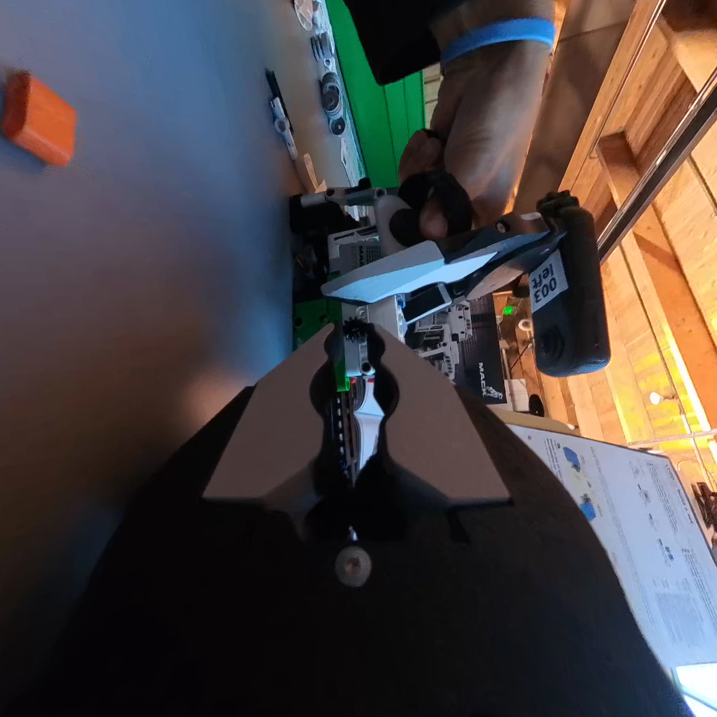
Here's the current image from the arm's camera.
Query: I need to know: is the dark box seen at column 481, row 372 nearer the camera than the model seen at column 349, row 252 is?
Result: no
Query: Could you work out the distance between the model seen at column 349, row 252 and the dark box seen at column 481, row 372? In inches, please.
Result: 15.0
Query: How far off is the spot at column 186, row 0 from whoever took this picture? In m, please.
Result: 0.117
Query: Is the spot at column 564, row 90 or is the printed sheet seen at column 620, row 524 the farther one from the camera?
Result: spot at column 564, row 90
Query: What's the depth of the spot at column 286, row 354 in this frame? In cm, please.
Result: 17.1
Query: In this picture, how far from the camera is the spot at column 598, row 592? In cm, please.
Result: 5.0
